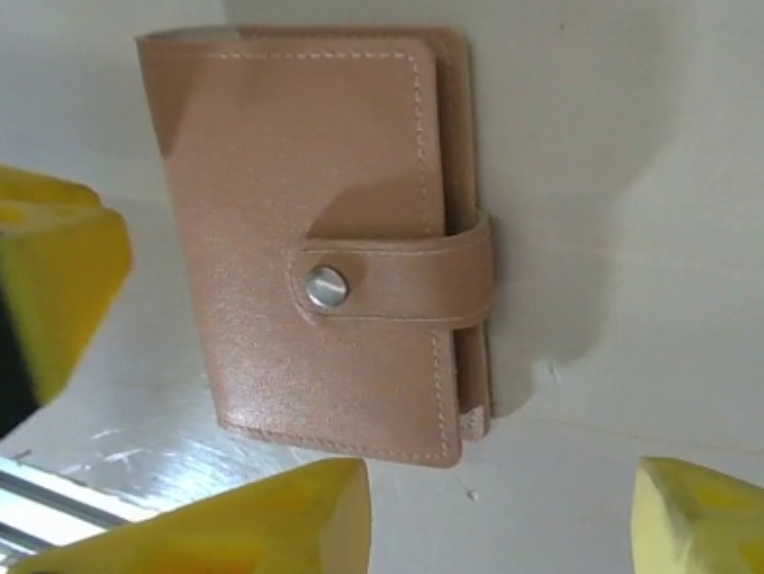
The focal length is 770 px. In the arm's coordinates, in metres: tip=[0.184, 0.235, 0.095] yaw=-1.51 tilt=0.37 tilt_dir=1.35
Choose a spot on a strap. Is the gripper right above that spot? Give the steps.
Strap: pixel (432, 283)
Spot straight below the gripper: (634, 252)
Offset right in the image ≈ -0.039 m
Offset up in the image ≈ -0.006 m
Image right, in the arm's axes = (cos(yaw), sin(yaw)) = (cos(-1.51), sin(-1.51)) = (0.061, -0.998)
Image up, in the arm's axes = (-sin(yaw), cos(yaw)) = (0.998, 0.061)
Move = offset right × image right + offset up × image up = -0.039 × (0.061, -0.998) + (-0.006) × (0.998, 0.061) = (-0.008, 0.039) m
Goal = tip + move = (0.184, 0.235) + (-0.008, 0.039) = (0.176, 0.274) m
Distance to move = √((-0.008)² + 0.039²) = 0.040 m
Lined up (within 0.02 m)? 0.040 ≥ 0.02, so no
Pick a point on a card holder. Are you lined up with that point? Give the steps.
Card holder: pixel (315, 146)
Spot straight below the gripper: (634, 252)
Offset right in the image ≈ -0.067 m
Offset up in the image ≈ 0.021 m
Image right, in the arm's axes = (cos(yaw), sin(yaw)) = (cos(-1.51), sin(-1.51)) = (0.061, -0.998)
Image up, in the arm's axes = (-sin(yaw), cos(yaw)) = (0.998, 0.061)
Move = offset right × image right + offset up × image up = -0.067 × (0.061, -0.998) + 0.021 × (0.998, 0.061) = (0.017, 0.068) m
Goal = tip + move = (0.184, 0.235) + (0.017, 0.068) = (0.201, 0.303) m
Distance to move = √(0.017² + 0.068²) = 0.070 m
Lined up (within 0.02 m)? 0.070 ≥ 0.02, so no
